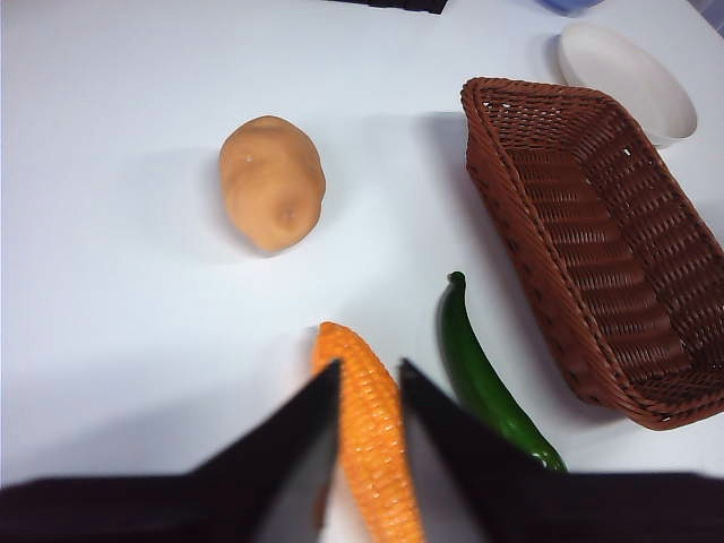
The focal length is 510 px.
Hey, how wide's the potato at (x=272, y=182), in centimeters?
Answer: 6.4 centimeters
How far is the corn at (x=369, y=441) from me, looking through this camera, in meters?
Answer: 0.246 meters
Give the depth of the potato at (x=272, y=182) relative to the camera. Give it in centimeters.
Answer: 29.9 centimeters
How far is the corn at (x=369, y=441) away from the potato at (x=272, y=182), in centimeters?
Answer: 15.4 centimeters
